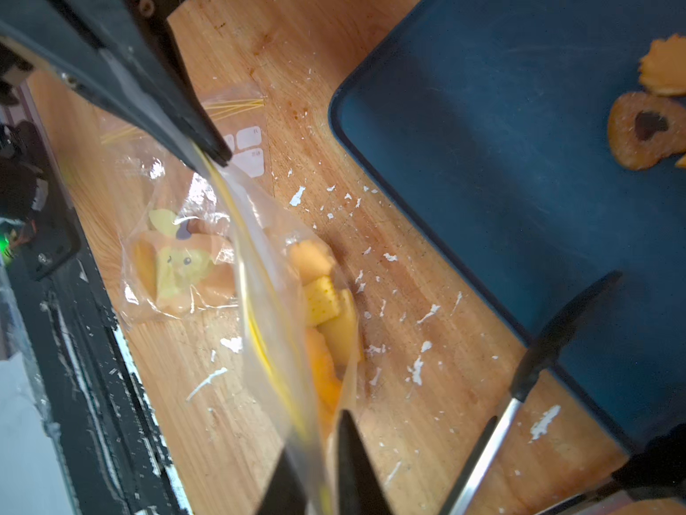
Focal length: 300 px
Question: Tool tip moves 0.4 metres along its heading. Still short of the blue tray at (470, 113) afterwards? Reply YES or NO.
Answer: NO

Question: Please report the up or down distance, in the wrist camera image, between the gripper's pointing line and the blue tray.
Answer: Up 0.078 metres

Question: How big is the sideways gap from the hand to the blue tray, and which way?
Answer: Right 0.120 metres

